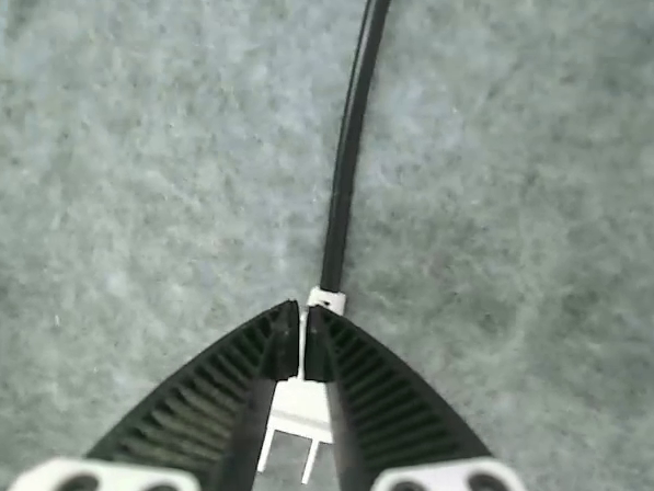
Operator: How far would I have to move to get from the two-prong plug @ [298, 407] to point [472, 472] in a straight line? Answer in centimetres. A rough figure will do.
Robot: 7
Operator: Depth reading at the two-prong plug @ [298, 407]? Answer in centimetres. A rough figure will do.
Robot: 13
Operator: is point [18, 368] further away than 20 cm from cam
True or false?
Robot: False.
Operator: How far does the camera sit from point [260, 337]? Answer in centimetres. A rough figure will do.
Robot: 11
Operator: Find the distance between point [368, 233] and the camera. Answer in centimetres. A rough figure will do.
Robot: 14
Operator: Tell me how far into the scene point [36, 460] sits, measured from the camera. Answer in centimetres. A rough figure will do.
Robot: 15
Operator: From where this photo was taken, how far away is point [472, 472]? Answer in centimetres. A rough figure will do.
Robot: 8
